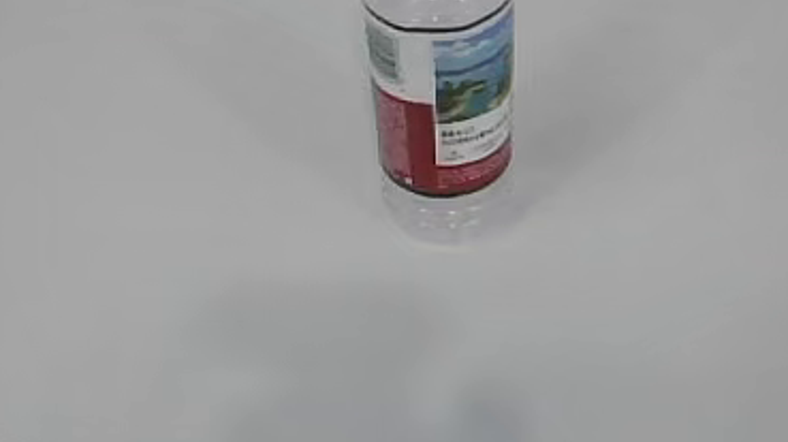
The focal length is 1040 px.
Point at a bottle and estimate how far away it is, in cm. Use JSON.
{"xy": [436, 52], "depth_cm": 41.1}
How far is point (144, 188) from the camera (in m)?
0.527
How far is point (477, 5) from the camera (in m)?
0.402
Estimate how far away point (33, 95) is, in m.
0.570
